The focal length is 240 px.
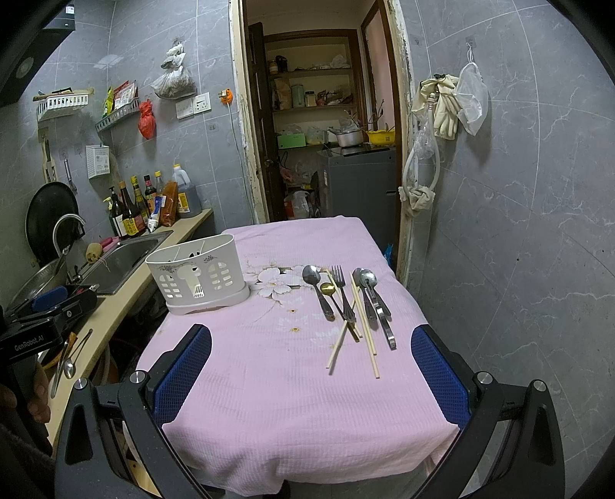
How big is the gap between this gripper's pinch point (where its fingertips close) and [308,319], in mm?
273

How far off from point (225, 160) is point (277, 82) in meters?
1.437

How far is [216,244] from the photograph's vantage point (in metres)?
0.449

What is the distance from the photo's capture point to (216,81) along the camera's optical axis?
74.8 cm

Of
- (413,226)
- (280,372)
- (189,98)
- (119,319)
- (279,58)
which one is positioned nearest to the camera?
(280,372)

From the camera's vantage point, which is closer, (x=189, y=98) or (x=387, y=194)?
(x=189, y=98)

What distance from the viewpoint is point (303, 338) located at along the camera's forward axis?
35.9 centimetres

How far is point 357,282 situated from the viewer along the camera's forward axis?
1.512 feet

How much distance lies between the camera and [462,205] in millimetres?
763

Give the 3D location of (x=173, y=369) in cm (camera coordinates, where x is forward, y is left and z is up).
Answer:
(7.1, 5.1, -4.1)

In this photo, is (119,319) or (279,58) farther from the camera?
(279,58)

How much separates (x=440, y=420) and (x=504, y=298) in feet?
1.895

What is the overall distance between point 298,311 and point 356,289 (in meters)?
0.116

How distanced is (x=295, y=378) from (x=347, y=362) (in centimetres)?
7.6

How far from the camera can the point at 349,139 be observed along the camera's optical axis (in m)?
1.506

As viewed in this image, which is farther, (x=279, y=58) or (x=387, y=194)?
(x=279, y=58)

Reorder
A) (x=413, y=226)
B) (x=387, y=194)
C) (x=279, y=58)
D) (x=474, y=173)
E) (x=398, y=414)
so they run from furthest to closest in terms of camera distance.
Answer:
(x=279, y=58) → (x=387, y=194) → (x=413, y=226) → (x=474, y=173) → (x=398, y=414)

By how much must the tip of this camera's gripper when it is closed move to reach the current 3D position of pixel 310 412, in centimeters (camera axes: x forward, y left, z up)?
(11.8, 0.0, -15.2)

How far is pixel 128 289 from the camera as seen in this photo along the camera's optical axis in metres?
0.511

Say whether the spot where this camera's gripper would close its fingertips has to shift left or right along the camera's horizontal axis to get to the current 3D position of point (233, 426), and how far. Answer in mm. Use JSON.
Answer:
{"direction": "left", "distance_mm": 96}

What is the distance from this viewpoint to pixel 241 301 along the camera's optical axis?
46.0 centimetres

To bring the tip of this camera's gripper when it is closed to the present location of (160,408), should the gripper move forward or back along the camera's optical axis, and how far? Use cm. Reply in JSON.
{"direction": "back", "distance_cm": 7.3}

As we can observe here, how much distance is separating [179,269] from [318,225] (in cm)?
45.6

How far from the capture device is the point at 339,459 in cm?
19.5

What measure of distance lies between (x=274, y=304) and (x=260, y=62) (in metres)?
1.827

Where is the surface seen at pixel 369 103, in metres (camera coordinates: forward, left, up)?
(1.742, -0.544, 1.395)

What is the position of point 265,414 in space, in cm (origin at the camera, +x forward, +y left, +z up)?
(24.5, 5.5, -19.4)
